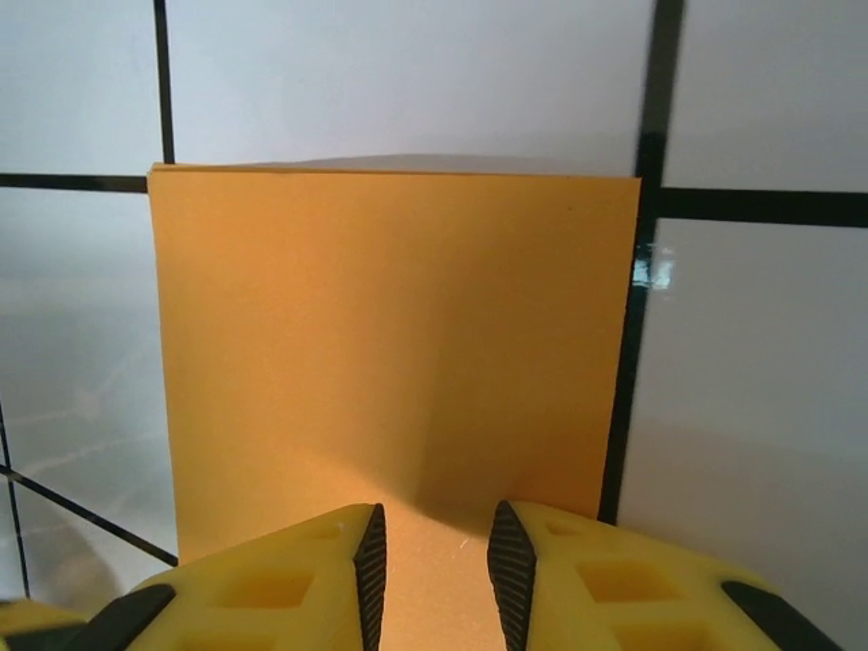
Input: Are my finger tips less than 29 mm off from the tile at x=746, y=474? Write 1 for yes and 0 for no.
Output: 0
